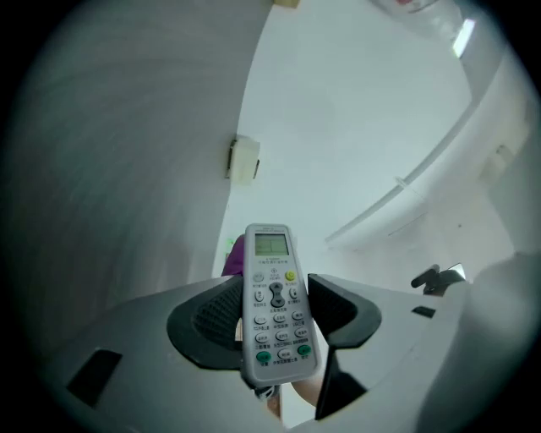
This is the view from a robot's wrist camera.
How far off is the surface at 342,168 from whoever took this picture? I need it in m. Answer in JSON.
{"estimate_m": 0.763}
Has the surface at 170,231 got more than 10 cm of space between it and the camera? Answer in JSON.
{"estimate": true}
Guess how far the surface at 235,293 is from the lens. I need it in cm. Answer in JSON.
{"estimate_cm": 7.3}
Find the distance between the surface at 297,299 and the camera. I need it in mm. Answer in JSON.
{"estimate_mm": 79}
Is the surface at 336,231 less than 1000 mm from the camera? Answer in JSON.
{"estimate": false}
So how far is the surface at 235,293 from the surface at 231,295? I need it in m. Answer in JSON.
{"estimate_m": 0.006}
